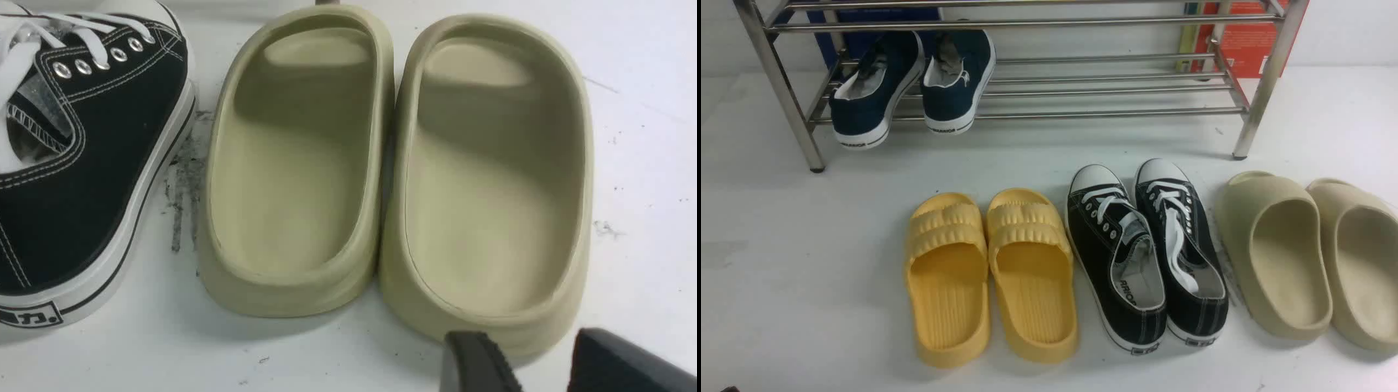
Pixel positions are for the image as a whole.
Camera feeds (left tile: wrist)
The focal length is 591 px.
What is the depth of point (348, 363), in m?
0.256
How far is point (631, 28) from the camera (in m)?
0.468
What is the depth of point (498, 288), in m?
0.259
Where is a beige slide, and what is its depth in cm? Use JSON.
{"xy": [487, 186], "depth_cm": 30.5}
